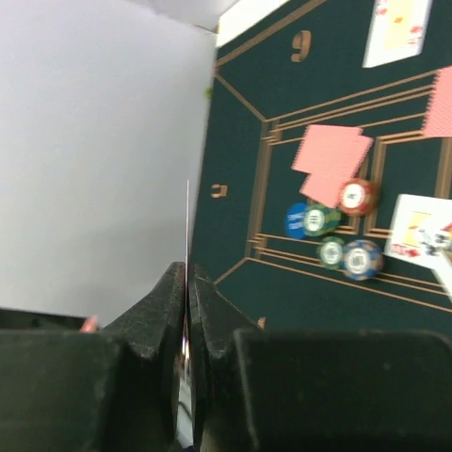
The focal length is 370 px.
What's the distance from my viewpoint to the playing card @ column 397, row 27? A rough figure will do. 15 inches.
I'm wondering whether the red-orange chip @ column 358, row 200 is less wide than 2.6 inches. Yes or no? Yes.
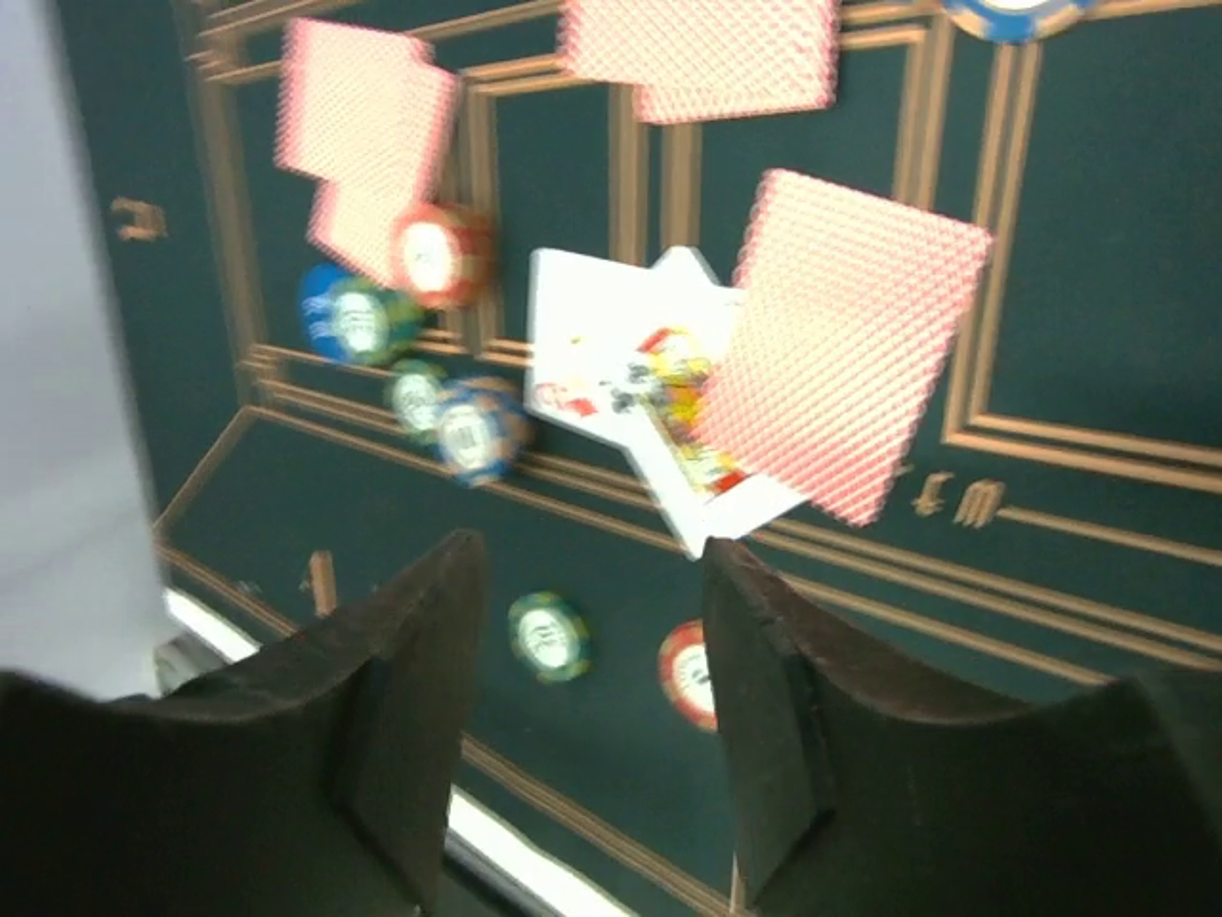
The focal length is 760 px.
What's the distance from my viewpoint to the playing card @ column 860, row 281? A rough figure will do. 8 inches.
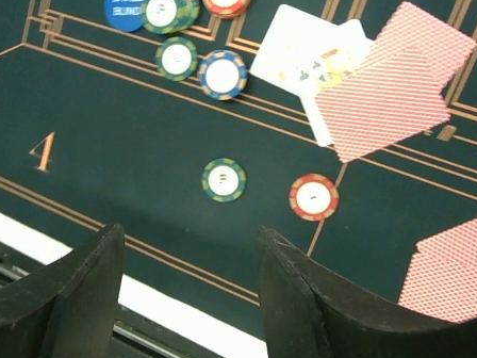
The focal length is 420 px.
What's the distance from my viewpoint to the red-orange chip @ column 313, row 193? A rough figure will do. 14 inches.
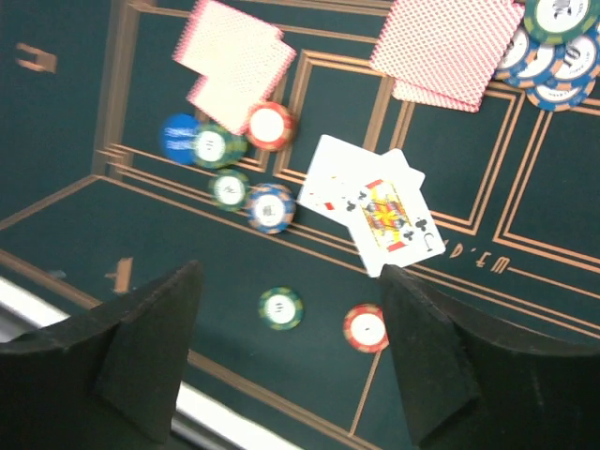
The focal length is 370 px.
What's the distance from my viewpoint to the playing card @ column 392, row 229? A rough figure will do. 12 inches.
